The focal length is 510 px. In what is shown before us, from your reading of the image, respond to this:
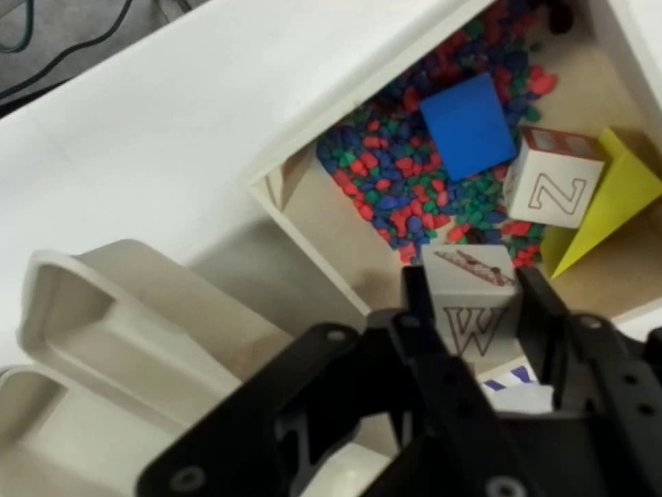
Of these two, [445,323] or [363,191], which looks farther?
[363,191]

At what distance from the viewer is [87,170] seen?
0.271 m

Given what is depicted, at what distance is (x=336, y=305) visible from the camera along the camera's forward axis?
29.0cm

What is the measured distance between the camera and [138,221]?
28.3 centimetres

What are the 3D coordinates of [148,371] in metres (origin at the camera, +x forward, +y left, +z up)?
(0.303, 0.104, -0.071)

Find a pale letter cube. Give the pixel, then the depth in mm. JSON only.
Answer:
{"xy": [474, 328], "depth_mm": 162}

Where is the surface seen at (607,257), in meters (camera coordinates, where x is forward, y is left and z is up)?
(0.209, -0.120, -0.004)

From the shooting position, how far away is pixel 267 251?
277 millimetres

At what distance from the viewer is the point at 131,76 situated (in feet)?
0.779

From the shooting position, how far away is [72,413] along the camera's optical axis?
15.12 inches

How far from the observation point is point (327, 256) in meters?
0.200

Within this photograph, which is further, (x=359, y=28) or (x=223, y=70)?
(x=223, y=70)

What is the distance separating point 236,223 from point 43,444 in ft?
0.870

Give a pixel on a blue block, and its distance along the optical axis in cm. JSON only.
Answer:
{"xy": [469, 128], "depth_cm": 19.6}

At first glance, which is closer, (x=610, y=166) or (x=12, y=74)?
(x=610, y=166)

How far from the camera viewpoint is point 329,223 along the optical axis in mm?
216

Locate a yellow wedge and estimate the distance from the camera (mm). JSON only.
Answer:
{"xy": [605, 208], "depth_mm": 195}

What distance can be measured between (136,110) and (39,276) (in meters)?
0.088

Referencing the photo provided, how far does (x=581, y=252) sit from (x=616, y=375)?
4.99 inches

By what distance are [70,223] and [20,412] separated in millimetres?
164
